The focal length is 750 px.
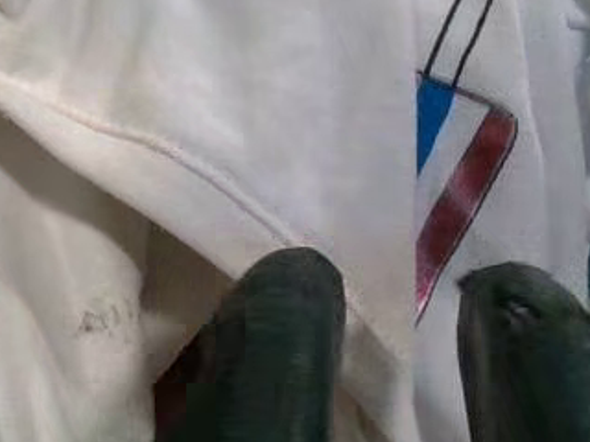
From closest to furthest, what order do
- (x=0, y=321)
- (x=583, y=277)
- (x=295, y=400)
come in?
1. (x=295, y=400)
2. (x=0, y=321)
3. (x=583, y=277)

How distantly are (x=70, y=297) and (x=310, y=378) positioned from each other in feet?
0.216

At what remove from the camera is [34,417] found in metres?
0.113

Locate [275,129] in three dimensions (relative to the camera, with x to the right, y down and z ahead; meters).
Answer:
(-0.003, -0.015, 0.127)

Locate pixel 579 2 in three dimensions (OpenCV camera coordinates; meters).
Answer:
(0.057, -0.044, 0.148)

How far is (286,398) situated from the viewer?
67mm

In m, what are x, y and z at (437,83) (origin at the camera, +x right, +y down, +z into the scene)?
(0.026, -0.025, 0.137)

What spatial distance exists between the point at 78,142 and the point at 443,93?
65 mm

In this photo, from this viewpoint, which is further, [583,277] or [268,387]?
[583,277]

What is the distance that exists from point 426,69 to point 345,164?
0.084 ft

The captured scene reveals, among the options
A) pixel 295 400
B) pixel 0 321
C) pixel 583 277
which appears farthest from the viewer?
pixel 583 277

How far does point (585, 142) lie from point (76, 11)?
0.104 meters

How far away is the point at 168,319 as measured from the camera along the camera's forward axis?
13.5 cm

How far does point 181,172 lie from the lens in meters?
0.121

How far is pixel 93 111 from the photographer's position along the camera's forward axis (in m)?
0.128

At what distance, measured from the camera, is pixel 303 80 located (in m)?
0.130

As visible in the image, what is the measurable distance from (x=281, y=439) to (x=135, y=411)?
0.219 ft

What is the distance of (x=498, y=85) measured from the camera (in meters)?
0.137

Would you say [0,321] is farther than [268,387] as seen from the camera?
Yes

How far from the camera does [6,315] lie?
119mm

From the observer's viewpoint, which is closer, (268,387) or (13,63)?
(268,387)

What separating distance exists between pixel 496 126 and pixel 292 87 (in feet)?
0.128

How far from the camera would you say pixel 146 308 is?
0.135m
